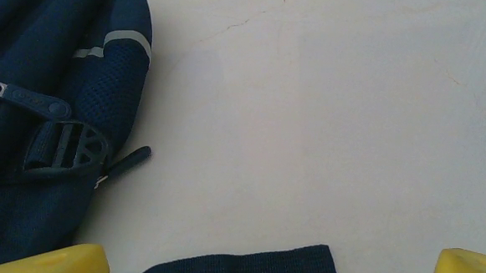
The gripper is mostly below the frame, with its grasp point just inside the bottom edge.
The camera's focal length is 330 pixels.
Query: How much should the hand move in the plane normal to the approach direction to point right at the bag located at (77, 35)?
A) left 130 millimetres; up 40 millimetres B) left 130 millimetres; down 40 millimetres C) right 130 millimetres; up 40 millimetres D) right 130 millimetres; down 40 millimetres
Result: A) left 130 millimetres; up 40 millimetres
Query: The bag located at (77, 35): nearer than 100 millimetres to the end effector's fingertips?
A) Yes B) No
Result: B) No
